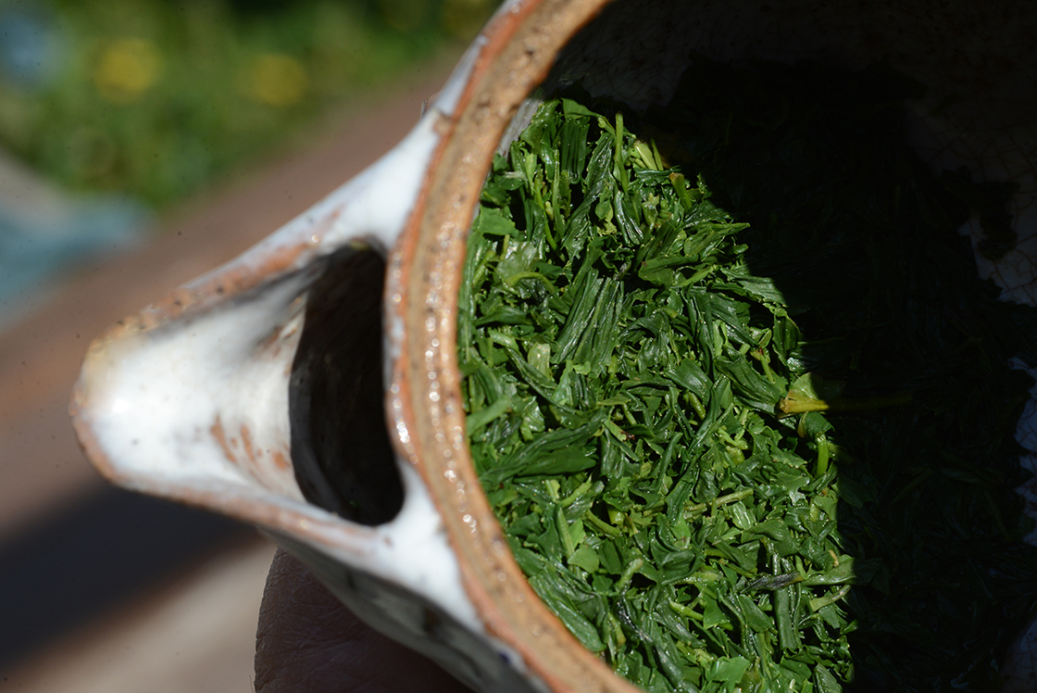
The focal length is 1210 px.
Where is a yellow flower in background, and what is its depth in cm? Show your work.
Position in the image: (127, 69)
Endpoints: (101, 94), (154, 44)
Span in the image = sqrt((154 - 101)^2 + (94 - 44)^2) = 73 px
True span: about 3.5 cm
Depth = focal length * true span / span in the image = 1210 * 3.5 / 73 = 58.0 cm
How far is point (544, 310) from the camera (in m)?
0.333
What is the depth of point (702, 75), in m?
0.353
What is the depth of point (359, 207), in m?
0.274
